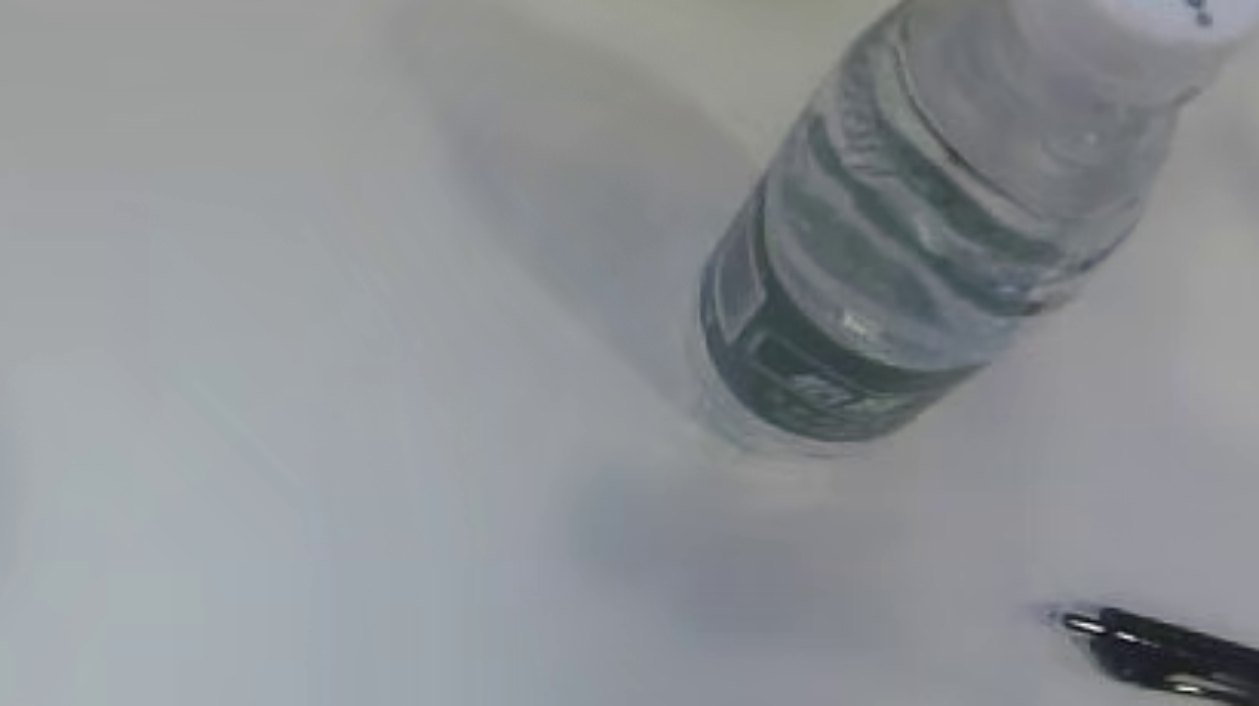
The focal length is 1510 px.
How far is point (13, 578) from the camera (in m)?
0.33
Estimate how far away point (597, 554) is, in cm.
34.5
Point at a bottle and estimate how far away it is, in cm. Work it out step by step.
Position in the image: (981, 145)
Edge pixels: (864, 33), (1102, 256)
Apparent size = √((1102 − 864)² + (256 − 33)²) = 326 px
True size ≈ 5.3 cm
Depth = focal length × true size ÷ apparent size = 1510 × 5.3 ÷ 326 = 24.5 cm
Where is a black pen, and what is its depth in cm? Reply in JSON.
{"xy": [1146, 652], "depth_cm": 35.0}
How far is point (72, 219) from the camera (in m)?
0.35
